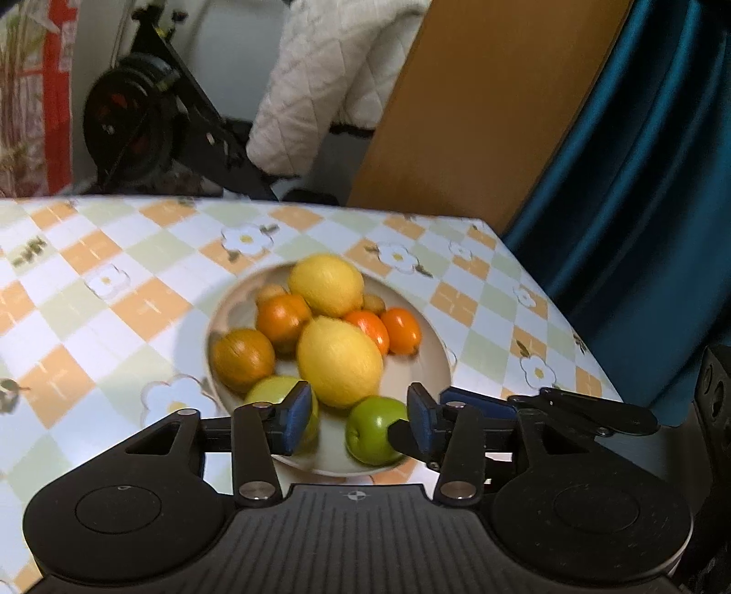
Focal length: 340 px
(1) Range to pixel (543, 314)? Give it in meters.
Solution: 0.442 metres, roughly.
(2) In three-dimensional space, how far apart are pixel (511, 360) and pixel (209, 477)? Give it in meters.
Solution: Just about 0.317 metres.
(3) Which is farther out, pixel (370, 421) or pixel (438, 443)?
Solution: It's pixel (370, 421).
